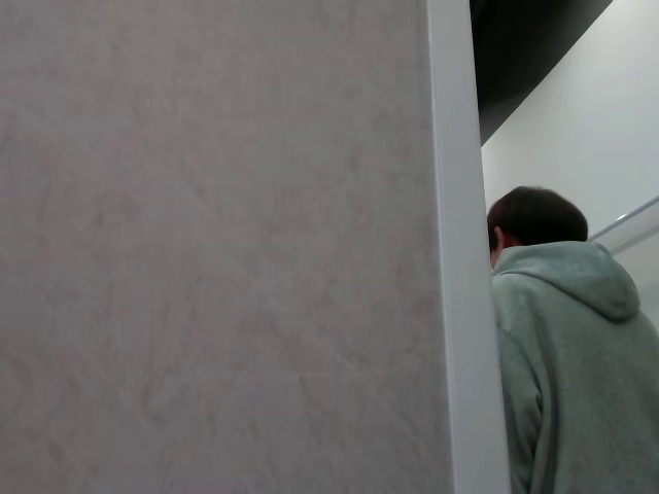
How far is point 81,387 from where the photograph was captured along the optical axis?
59.3cm

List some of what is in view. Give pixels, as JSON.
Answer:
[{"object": "grey hoodie", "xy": [566, 351]}]

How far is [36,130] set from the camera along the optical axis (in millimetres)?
676

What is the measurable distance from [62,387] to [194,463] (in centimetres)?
14.2

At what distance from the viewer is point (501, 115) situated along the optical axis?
5.110 metres

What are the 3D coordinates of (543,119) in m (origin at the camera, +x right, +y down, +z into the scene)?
(1.464, -0.910, 4.439)

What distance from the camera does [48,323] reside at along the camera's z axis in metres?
0.607

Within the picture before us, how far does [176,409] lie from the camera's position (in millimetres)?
605

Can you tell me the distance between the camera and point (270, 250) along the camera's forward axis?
686 millimetres

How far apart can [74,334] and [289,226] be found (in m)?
0.246

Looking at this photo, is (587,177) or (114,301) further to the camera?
(587,177)

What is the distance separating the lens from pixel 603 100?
148.79 inches

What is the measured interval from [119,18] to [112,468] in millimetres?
509

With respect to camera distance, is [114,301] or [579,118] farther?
[579,118]

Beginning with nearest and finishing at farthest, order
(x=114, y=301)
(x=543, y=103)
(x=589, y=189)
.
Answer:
1. (x=114, y=301)
2. (x=589, y=189)
3. (x=543, y=103)

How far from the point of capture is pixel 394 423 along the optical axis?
64.9cm

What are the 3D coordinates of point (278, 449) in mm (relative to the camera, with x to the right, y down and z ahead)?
(-56, 197, 613)

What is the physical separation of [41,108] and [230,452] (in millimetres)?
420
